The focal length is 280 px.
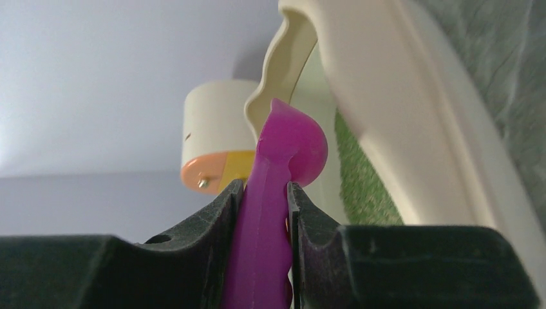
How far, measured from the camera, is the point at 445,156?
0.173 metres

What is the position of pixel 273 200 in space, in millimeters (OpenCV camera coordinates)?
(-2, 21, 125)

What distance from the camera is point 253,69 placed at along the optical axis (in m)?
0.649

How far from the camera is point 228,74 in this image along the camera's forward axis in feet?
2.141

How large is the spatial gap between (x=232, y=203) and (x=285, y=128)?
8.2 cm

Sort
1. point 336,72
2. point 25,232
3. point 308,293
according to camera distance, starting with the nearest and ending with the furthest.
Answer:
point 308,293 → point 336,72 → point 25,232

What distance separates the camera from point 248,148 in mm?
494

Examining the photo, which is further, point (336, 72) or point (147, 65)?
point (147, 65)

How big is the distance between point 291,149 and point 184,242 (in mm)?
113

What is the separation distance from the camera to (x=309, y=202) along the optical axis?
11.1 cm

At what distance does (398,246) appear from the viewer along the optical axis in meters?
0.033

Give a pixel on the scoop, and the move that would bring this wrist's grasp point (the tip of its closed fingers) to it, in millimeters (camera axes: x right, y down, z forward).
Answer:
(276, 168), offset (5, -10, 2)

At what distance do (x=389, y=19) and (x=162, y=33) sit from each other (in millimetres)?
455

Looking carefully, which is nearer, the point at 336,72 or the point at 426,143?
the point at 426,143

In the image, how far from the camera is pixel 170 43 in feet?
1.815

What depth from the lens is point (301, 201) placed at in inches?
4.38

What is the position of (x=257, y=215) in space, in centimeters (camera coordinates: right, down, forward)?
(-0.9, 2.6, 11.5)

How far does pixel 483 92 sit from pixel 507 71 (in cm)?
2.3
